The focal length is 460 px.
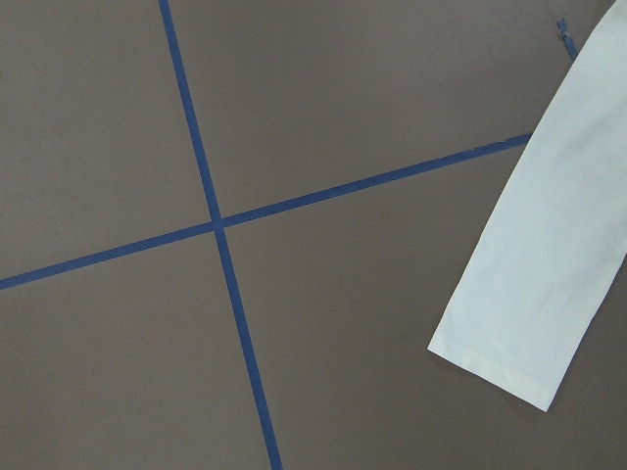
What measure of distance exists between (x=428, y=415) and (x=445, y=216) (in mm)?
188

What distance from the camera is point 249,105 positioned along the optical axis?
1.561 ft

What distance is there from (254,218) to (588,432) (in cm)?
36.8

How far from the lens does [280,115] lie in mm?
473

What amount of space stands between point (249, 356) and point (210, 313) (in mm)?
56

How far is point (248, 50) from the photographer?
1.595 feet

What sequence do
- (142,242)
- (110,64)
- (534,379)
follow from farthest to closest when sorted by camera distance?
(110,64) > (142,242) > (534,379)

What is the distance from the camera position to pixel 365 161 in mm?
461

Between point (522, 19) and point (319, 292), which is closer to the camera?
point (319, 292)

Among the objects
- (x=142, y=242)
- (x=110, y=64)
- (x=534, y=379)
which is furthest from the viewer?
(x=110, y=64)

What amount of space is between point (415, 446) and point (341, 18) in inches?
17.23

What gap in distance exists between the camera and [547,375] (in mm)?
419

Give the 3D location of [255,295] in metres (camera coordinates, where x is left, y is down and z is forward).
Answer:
(0.057, 0.056, 0.443)

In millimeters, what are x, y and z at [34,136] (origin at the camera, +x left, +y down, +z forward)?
(294, -107, 479)

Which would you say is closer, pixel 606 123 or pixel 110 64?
pixel 606 123

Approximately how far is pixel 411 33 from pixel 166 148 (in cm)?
28.5

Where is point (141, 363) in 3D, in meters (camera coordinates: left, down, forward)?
(0.165, 0.121, 0.436)

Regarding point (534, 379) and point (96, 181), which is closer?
point (534, 379)

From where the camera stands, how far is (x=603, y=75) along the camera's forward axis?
1.524 feet

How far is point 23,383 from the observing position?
43.8 cm

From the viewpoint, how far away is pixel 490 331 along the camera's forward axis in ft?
1.404

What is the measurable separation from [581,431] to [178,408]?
0.371 meters

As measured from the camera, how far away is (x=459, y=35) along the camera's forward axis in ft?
1.575
